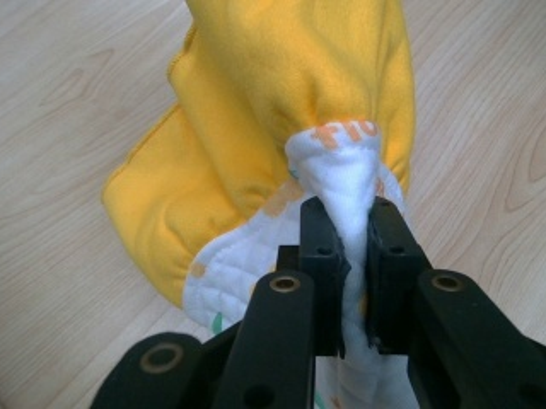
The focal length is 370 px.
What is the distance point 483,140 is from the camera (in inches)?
9.28

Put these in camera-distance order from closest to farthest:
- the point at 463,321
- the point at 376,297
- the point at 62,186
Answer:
the point at 463,321
the point at 376,297
the point at 62,186

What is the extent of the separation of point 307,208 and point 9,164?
226mm

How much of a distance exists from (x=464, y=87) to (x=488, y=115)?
0.084ft

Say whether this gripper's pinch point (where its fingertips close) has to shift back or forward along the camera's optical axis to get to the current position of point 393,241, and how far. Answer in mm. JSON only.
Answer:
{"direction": "back", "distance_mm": 32}

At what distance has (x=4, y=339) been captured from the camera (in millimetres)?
211

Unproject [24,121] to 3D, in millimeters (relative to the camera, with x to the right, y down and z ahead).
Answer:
(-159, -53, 254)

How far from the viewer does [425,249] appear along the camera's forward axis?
216 millimetres

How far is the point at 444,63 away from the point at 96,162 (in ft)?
0.806

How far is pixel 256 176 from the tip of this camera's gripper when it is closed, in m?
0.060

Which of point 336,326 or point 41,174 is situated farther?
point 41,174

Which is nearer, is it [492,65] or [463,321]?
[463,321]

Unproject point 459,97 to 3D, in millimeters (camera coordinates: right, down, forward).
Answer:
(130, -74, 246)

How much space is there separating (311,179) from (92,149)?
196 mm

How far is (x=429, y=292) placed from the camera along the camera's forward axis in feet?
0.219

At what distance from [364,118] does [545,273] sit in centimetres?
19.2

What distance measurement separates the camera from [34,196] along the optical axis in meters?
0.237

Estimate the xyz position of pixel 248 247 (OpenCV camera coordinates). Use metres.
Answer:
(-0.009, 0.017, 0.148)

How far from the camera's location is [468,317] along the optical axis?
0.193 feet

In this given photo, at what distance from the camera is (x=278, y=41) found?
9.3 centimetres

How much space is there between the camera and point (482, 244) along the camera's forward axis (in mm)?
215

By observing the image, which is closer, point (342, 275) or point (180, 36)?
point (342, 275)

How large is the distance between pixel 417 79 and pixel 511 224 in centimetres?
11.7

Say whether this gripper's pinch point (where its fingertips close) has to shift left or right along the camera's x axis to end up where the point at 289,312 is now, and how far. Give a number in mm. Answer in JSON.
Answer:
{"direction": "left", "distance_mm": 17}

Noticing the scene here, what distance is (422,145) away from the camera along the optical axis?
0.237m

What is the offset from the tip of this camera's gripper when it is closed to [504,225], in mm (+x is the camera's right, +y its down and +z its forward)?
(124, 6, 105)

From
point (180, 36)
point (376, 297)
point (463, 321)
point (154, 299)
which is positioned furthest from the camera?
point (180, 36)
